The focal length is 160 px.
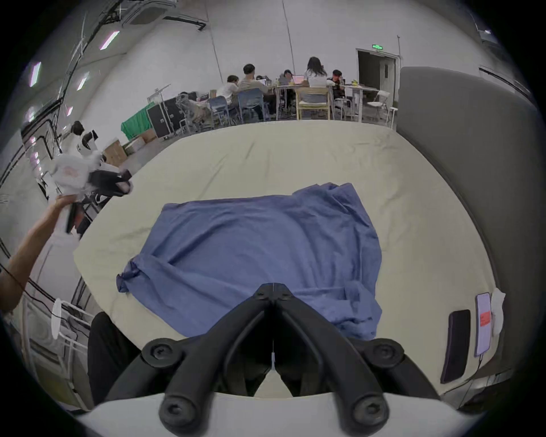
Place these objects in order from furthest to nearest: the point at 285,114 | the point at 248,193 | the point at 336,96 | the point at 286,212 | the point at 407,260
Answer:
the point at 285,114
the point at 336,96
the point at 248,193
the point at 286,212
the point at 407,260

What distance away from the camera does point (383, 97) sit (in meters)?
2.50

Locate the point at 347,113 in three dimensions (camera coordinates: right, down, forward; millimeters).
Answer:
(1773, -2478, 3041)

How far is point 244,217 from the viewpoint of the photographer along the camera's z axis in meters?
0.43

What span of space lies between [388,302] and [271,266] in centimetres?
25.0

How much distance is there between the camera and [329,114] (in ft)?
7.15

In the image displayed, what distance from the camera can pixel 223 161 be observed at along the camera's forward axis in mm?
720

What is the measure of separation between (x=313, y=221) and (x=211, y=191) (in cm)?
37.4

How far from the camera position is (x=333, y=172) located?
52.9cm

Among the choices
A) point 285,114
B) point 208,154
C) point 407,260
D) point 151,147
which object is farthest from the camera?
point 151,147

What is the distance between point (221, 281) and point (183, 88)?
7.72m

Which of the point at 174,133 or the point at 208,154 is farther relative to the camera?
the point at 174,133

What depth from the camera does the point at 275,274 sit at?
1.026 ft

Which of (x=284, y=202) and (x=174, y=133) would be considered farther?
(x=174, y=133)

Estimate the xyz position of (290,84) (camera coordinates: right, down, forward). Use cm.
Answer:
(38.2, -288.1, 270.8)

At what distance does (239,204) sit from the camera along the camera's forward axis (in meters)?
0.47

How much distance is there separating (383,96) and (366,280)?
14.417ft

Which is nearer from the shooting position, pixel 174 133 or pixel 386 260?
pixel 386 260

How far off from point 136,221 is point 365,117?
4.62 metres

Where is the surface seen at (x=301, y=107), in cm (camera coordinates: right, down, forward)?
(48.3, -184.6, 225.9)

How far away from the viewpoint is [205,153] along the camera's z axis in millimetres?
854

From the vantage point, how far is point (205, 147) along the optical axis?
944 millimetres

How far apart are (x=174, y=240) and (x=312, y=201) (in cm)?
40.7
